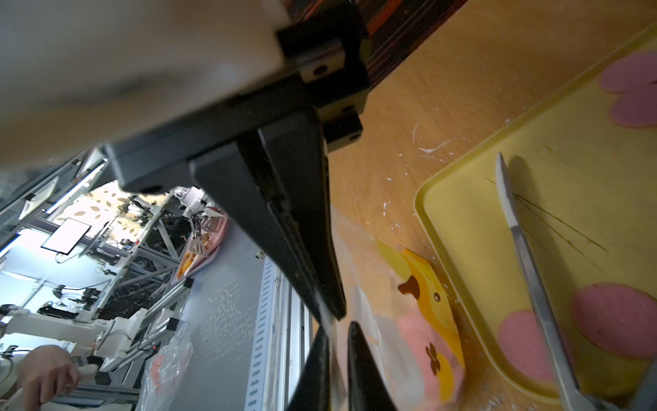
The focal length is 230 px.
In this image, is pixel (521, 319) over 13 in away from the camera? No
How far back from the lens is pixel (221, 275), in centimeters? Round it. Approximately 62 cm.
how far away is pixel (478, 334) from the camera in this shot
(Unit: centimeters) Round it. Around 19 cm.
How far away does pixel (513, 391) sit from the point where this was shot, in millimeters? It's about 167 mm away.
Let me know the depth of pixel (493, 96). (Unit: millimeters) Pixel (493, 96) sits about 317 mm away.
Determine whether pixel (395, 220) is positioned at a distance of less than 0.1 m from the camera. No
